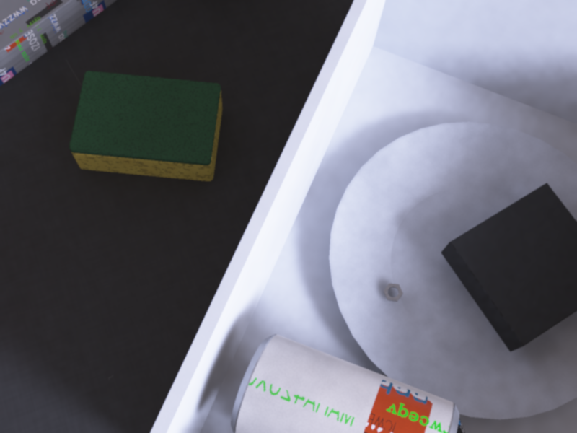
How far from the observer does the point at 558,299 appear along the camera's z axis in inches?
20.58

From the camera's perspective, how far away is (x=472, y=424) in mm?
532

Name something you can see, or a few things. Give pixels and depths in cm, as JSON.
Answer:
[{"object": "plate", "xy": [434, 305], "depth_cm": 55.8}, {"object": "nut", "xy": [397, 288], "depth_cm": 54.8}, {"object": "box", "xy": [521, 266], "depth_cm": 53.0}, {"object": "sponge", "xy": [147, 125], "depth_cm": 56.6}]

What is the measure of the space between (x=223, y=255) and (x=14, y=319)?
0.166m

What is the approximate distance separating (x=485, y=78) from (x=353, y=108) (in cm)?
11.7

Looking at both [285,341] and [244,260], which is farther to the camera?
[285,341]

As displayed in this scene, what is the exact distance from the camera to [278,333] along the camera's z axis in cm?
54.9

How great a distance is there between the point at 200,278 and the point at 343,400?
0.199 m

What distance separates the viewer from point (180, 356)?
54.2cm

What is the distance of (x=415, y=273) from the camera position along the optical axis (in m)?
0.566

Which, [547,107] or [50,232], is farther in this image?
[547,107]

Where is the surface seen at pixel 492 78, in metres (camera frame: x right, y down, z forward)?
(0.175, -0.118, 0.615)

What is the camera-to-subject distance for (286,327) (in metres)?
0.551

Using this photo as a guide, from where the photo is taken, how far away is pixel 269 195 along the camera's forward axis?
40.8 cm

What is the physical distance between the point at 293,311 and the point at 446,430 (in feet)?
0.614

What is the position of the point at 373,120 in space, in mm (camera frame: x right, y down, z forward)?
(73, -83, 616)

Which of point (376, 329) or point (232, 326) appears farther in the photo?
point (376, 329)

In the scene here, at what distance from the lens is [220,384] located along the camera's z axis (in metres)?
0.525
